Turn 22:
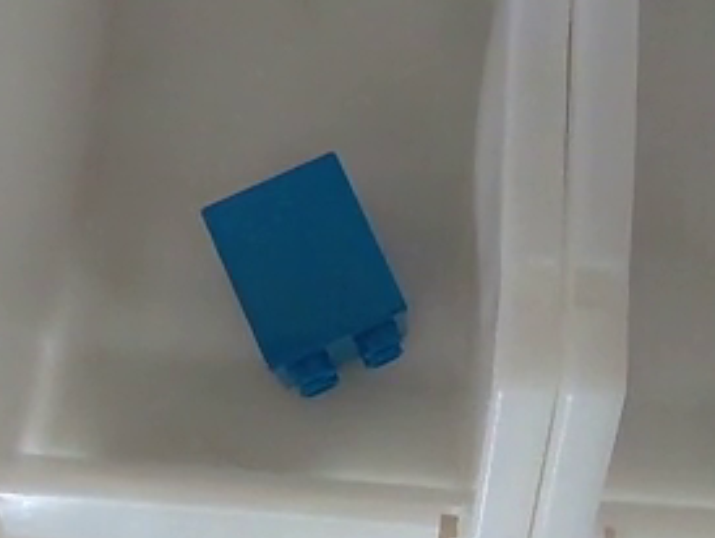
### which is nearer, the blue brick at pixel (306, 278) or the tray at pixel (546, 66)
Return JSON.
{"answer": "tray"}

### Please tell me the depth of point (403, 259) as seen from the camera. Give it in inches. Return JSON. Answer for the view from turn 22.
{"answer_in": 9.8}

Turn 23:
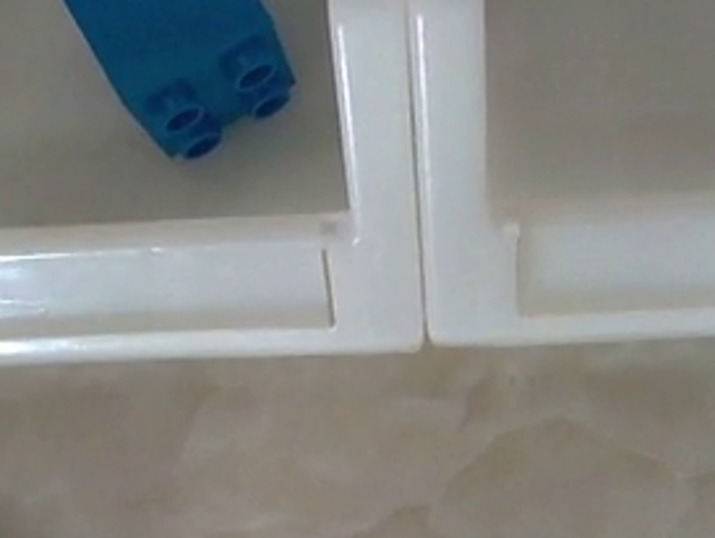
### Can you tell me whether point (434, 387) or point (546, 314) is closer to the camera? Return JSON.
{"answer": "point (546, 314)"}

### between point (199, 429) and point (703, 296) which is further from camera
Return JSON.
{"answer": "point (199, 429)"}

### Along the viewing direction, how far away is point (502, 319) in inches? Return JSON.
{"answer_in": 6.8}

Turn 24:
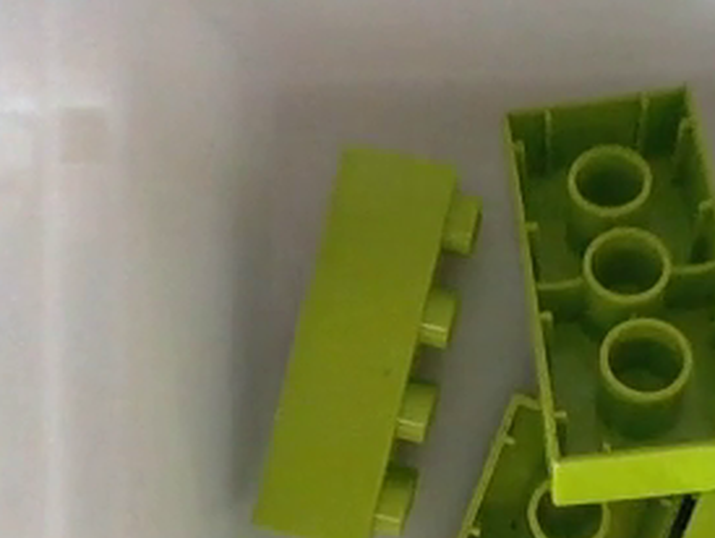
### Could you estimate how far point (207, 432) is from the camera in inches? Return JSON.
{"answer_in": 6.3}

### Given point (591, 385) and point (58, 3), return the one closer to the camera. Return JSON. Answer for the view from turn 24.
{"answer": "point (58, 3)"}

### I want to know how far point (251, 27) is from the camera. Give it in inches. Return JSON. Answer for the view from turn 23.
{"answer_in": 7.5}

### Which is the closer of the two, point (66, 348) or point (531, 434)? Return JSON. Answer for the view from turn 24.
{"answer": "point (66, 348)"}

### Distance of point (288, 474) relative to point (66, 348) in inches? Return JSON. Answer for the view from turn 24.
{"answer_in": 2.0}

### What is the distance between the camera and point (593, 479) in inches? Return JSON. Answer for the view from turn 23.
{"answer_in": 7.9}

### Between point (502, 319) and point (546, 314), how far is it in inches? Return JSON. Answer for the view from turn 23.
{"answer_in": 0.3}

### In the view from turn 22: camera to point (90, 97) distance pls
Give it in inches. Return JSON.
{"answer_in": 10.3}

